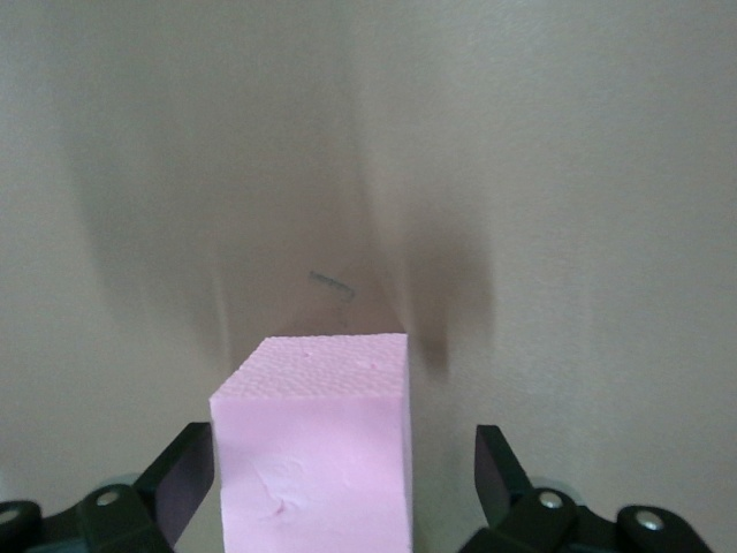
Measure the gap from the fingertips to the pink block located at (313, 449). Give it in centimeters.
It's 4.2 cm.

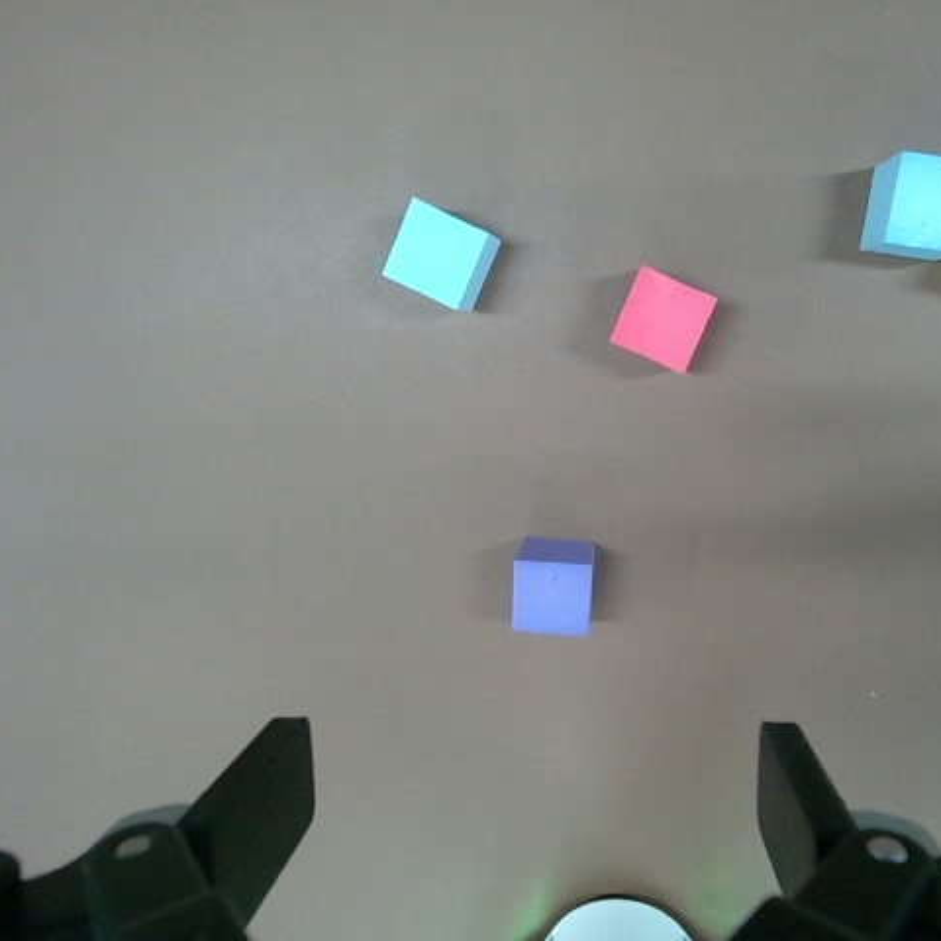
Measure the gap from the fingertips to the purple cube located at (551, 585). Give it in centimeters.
It's 42.6 cm.

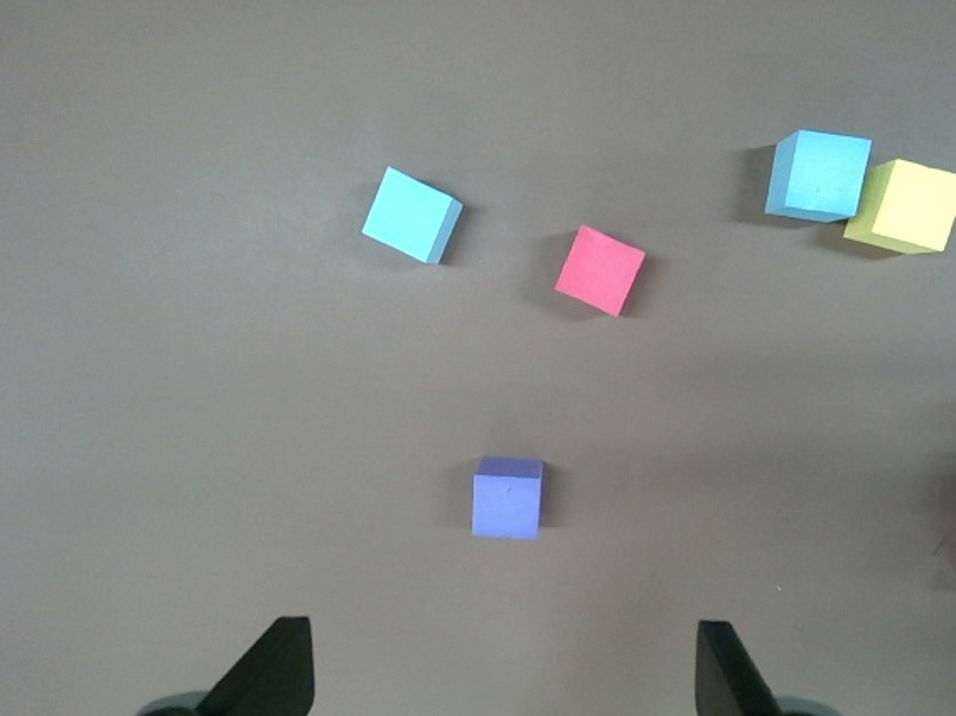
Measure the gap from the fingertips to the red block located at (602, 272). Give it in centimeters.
It's 43.1 cm.

